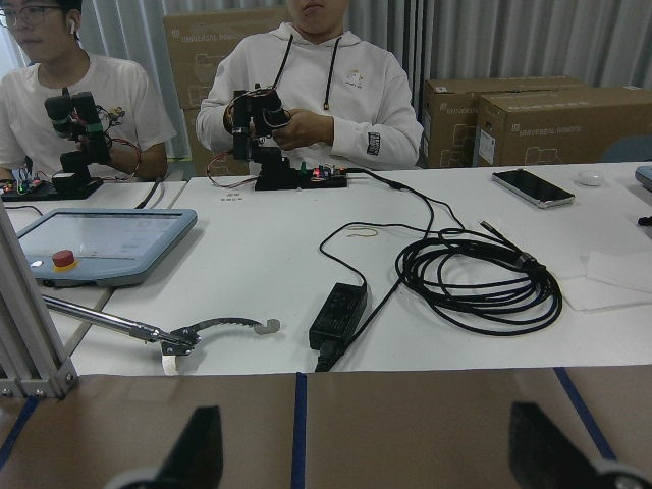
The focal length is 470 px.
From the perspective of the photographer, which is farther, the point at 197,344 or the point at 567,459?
the point at 197,344

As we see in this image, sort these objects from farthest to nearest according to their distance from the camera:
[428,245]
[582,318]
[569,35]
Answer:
[569,35] > [428,245] > [582,318]

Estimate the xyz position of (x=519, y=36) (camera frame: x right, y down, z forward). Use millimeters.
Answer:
(1207, -1319, 2991)

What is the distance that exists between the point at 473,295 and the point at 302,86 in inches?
32.92

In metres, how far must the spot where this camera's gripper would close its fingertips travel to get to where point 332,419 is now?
0.256

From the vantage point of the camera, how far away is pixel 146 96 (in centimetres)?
136.6

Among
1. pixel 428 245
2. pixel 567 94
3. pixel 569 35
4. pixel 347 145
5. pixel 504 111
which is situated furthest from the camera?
pixel 569 35

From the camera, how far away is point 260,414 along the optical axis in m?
0.407

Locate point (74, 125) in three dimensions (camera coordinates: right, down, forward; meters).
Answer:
(-0.538, -0.252, 1.004)

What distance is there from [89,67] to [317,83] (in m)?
0.628

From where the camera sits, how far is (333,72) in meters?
1.268

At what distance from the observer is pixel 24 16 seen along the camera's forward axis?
113.7 centimetres

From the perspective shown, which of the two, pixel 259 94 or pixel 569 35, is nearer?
pixel 259 94

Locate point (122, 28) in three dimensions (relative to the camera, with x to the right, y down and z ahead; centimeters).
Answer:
(-126.7, -133.6, 291.3)

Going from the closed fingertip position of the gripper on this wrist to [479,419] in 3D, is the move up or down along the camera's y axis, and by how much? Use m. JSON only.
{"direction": "down", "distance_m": 0.088}

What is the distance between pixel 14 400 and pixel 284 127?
80.3 centimetres

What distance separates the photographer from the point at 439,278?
2.175 ft

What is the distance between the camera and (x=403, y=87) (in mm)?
1343

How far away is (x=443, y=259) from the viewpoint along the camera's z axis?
0.708 m

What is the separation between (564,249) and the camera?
0.754 metres

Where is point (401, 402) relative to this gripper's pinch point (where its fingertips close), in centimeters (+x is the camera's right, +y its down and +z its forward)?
(5.2, 8.0, 25.2)

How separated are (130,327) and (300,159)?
72.2cm

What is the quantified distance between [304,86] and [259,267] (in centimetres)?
69.2

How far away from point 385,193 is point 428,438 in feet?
2.104

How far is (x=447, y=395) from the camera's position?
0.417m

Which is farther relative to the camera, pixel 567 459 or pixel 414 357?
pixel 414 357

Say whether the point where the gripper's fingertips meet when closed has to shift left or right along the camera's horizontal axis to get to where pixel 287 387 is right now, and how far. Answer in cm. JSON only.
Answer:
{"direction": "left", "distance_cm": 4.8}
